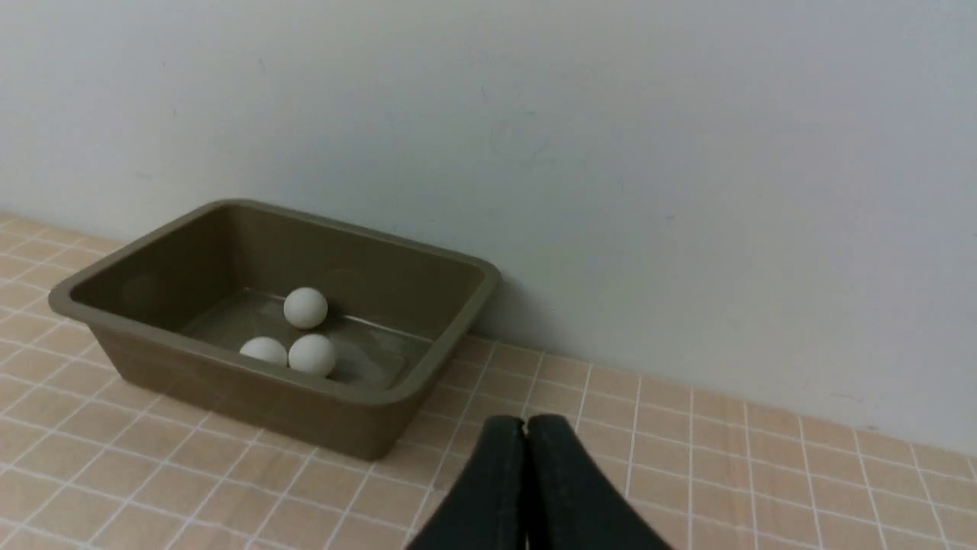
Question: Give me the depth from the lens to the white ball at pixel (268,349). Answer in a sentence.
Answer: Relative to the camera, the white ball at pixel (268,349) sits at a depth of 22.7 inches.

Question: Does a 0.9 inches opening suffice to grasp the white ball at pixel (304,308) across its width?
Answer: No.

